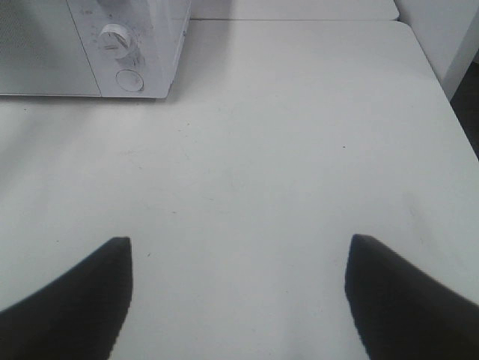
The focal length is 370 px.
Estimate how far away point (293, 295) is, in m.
0.358
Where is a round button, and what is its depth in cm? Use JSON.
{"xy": [129, 79], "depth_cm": 50.0}
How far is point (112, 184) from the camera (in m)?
0.448
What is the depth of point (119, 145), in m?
0.488
